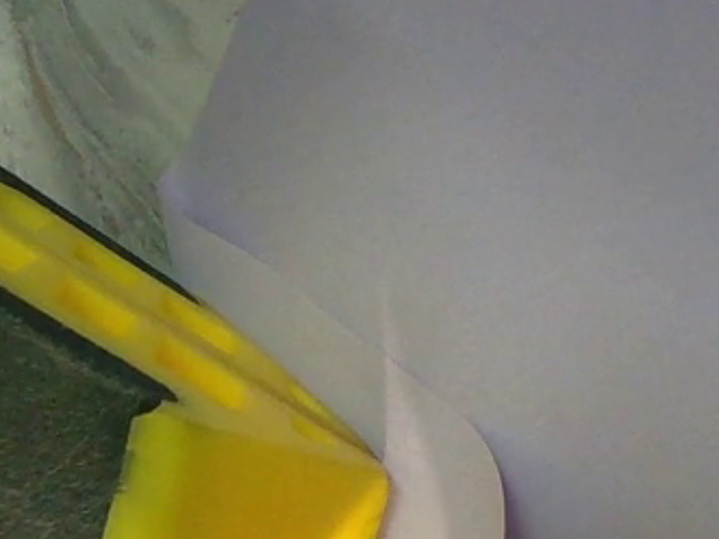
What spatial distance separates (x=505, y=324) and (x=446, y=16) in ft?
0.124

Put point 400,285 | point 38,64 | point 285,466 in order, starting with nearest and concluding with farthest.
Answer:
point 285,466
point 400,285
point 38,64

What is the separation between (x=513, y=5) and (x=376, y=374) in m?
0.047

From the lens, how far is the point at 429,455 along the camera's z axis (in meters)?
0.101

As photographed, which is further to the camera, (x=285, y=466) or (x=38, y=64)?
(x=38, y=64)

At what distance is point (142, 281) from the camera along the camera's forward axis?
11.1cm

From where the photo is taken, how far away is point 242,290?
121mm

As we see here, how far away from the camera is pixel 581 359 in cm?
9.0

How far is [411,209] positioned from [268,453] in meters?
0.037

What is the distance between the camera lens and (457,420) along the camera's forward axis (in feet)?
0.324

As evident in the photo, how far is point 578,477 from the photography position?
0.089 metres

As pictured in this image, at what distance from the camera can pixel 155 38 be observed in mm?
134

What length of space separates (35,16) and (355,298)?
81 millimetres

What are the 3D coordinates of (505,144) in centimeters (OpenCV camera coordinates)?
(1.7, -1.4, 9.7)

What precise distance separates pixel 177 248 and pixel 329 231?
1.10 inches

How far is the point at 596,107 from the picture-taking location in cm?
9.1

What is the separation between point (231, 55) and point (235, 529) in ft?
0.228

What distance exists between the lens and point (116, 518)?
2.89 inches

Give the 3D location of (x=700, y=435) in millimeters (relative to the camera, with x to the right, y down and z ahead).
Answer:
(35, 17, 81)

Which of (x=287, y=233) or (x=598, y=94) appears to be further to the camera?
(x=287, y=233)

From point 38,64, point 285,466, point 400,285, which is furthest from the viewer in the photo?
point 38,64

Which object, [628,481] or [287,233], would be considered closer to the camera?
[628,481]

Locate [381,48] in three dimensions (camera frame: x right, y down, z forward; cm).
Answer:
(0.3, -2.7, 10.9)
